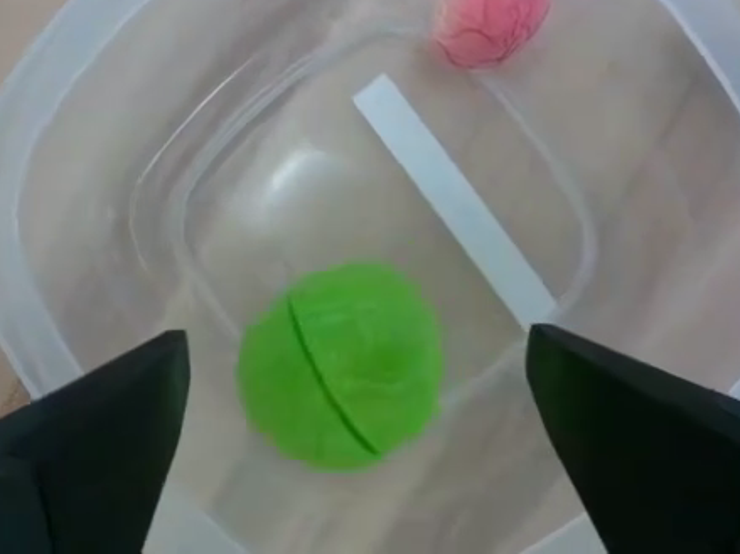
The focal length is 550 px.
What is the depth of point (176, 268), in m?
0.167
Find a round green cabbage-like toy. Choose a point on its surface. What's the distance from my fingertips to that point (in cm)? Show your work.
Where the fingertips would meet: pixel (356, 351), depth ~ 11.0 cm
Round green cabbage-like toy: pixel (339, 369), depth ~ 12.4 cm
Forward = object depth - fingertip depth = 12.4 - 11.0 = 1.4 cm
Right of the fingertips ~ -0.2 cm
Down from the fingertips ~ 0.7 cm
Total distance = sqrt(forward**2 + right**2 + down**2) = sqrt(1.4**2 + (-0.2)**2 + 0.7**2) = 1.6 cm
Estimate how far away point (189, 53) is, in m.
0.161
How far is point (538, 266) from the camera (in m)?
0.158
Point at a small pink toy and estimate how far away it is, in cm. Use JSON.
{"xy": [496, 0], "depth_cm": 13.2}
